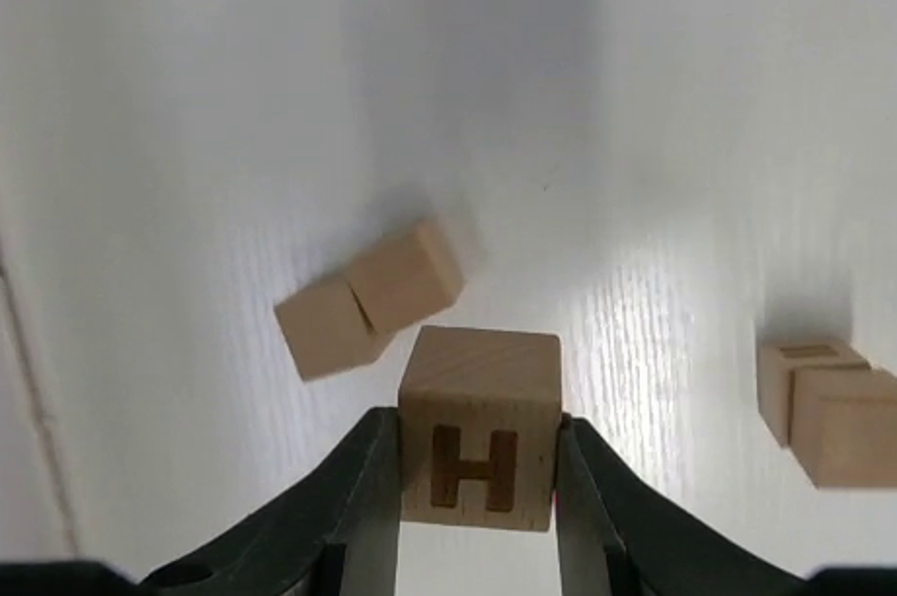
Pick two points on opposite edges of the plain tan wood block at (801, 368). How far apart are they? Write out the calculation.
Physical size ≈ 3.6 cm
Opposite edges: (760, 409), (832, 339)
Apparent size = √((832 − 760)² + (409 − 339)²) = 100 px
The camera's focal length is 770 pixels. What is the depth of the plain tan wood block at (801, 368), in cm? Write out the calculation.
Distance = focal length × physical size ÷ apparent size = 770 × 3.6 ÷ 100 = 27.7 cm
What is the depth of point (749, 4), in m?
0.253
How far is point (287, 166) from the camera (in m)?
0.282
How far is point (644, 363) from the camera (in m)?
0.289
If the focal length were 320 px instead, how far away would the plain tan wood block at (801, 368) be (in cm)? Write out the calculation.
Distance = focal length × physical size ÷ apparent size = 320 × 3.6 ÷ 100 = 11.5 cm
